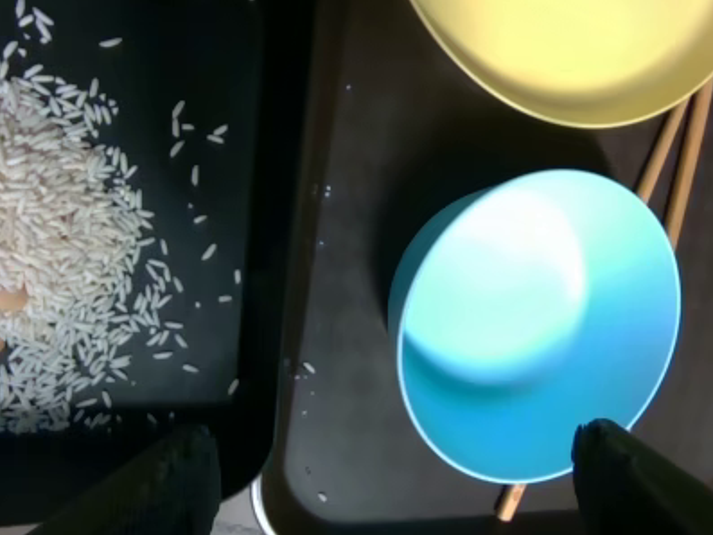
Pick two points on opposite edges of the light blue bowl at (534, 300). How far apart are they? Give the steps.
Physical size ≈ 11.4 cm
Edges: (400, 353), (678, 300)
Apparent size = √((678 - 400)² + (353 - 300)²) = 283 px
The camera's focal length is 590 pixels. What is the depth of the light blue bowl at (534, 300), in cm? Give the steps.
Distance = focal length · physical size / apparent size = 590 · 11.4 / 283 = 23.8 cm
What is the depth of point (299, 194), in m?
0.190
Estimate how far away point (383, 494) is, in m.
0.259
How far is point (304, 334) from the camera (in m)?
0.233
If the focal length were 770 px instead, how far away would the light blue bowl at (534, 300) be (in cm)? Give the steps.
Distance = focal length · physical size / apparent size = 770 · 11.4 / 283 = 31.0 cm
